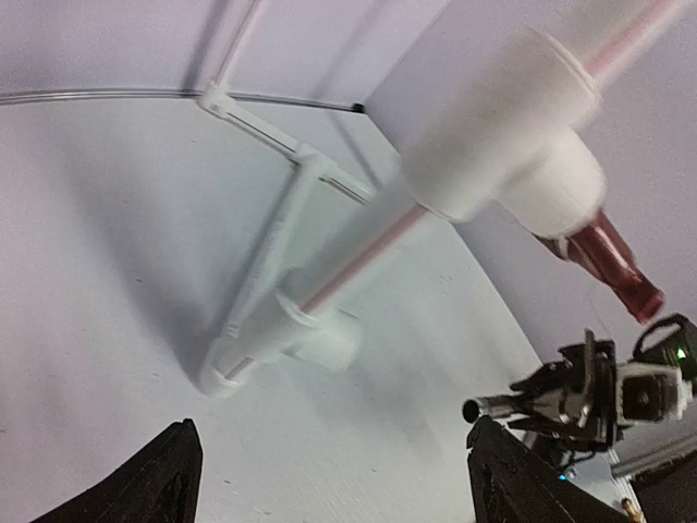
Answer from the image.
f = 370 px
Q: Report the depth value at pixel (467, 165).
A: 10.3 cm
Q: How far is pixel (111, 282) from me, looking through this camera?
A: 29.3 cm
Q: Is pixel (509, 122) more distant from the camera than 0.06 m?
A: yes
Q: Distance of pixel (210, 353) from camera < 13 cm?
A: no
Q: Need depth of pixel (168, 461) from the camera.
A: 7.5 cm
